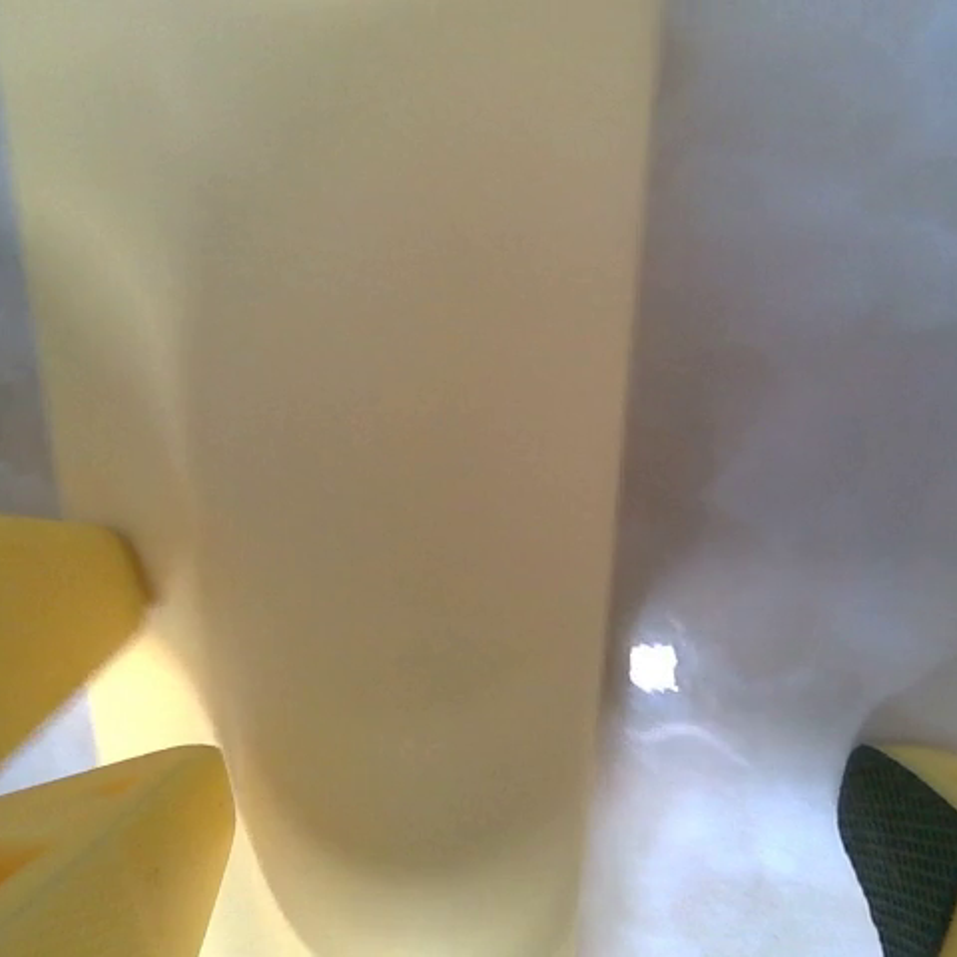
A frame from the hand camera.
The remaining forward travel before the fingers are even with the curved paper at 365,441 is 2.0 centimeters.
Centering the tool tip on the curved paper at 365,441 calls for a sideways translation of 2.2 centimeters to the left.
